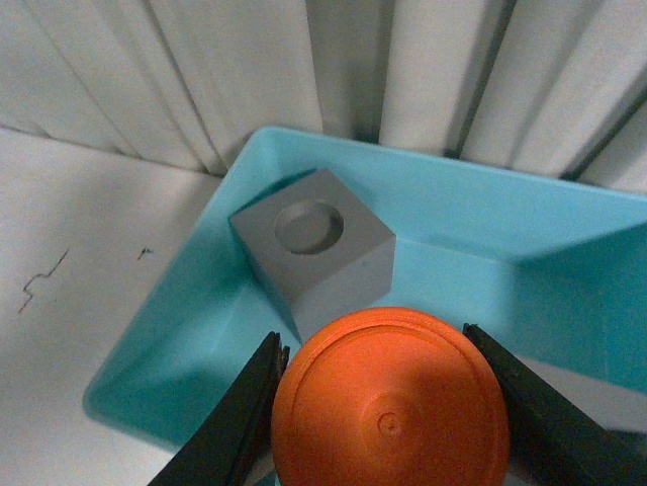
<question>The spot at [245, 265] — depth?</question>
<answer>13.7 in</answer>
<question>In this picture, how far from the camera is the spot at [501, 328]?</question>
<answer>12.7 in</answer>
<question>How much distance separates the camera from the spot at [190, 325]?</question>
<answer>11.4 in</answer>
<question>Is distance camera to the spot at [197, 91] smaller than 17 in?</question>
<answer>yes</answer>
